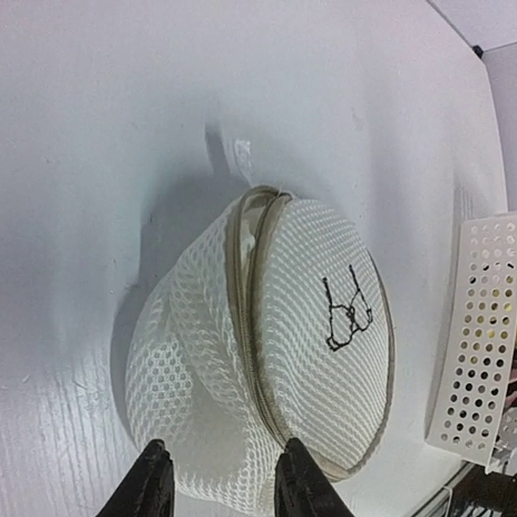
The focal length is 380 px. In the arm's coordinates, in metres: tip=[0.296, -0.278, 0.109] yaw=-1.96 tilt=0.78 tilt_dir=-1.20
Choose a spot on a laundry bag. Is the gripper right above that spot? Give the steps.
Laundry bag: pixel (263, 342)
Where the gripper would land: (121, 389)
Offset right in the image ~ 0.042 m
Offset up in the image ~ 0.024 m
Image right, in the arm's axes = (cos(yaw), sin(yaw)) = (cos(-1.96), sin(-1.96)) = (-0.379, -0.925)
Image up, in the arm's axes = (-sin(yaw), cos(yaw)) = (0.925, -0.379)
Move = offset right * image right + offset up * image up = 0.042 * (-0.379, -0.925) + 0.024 * (0.925, -0.379) = (0.006, -0.048) m
Target = tip + move = (0.296, -0.278) + (0.006, -0.048) = (0.302, -0.326) m
Length of the move = sqrt(0.006**2 + (-0.048)**2) = 0.048 m
Lined up (within 0.02 m)? 0.048 >= 0.02, so no
